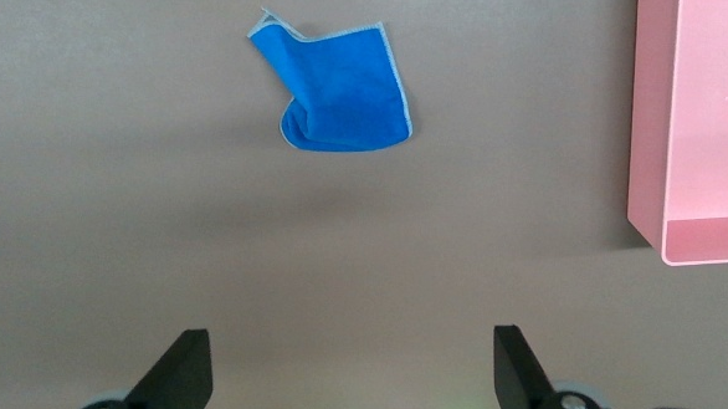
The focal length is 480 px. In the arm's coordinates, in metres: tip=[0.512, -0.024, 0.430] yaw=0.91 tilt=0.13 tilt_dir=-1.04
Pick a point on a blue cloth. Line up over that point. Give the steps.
Blue cloth: at (349, 107)
Spot straight below the gripper: (390, 127)
Error right in the image: about -0.045 m
Error up in the image: about 0.026 m
Image right, in the arm's axes = (cos(yaw), sin(yaw)) = (cos(0.91), sin(0.91)) = (0.614, 0.790)
Image up, in the arm's axes = (-sin(yaw), cos(yaw)) = (-0.790, 0.614)
Move = error right * image right + error up * image up = -0.045 * (0.614, 0.790) + 0.026 * (-0.790, 0.614) = (-0.048, -0.020) m
Goal = tip + move = (0.512, -0.024) + (-0.048, -0.020) = (0.464, -0.044) m
Distance to move = sqrt((-0.048)^2 + (-0.020)^2) = 0.052 m
Lined up to begin with (within 0.02 m)? 0.052 >= 0.02, so no
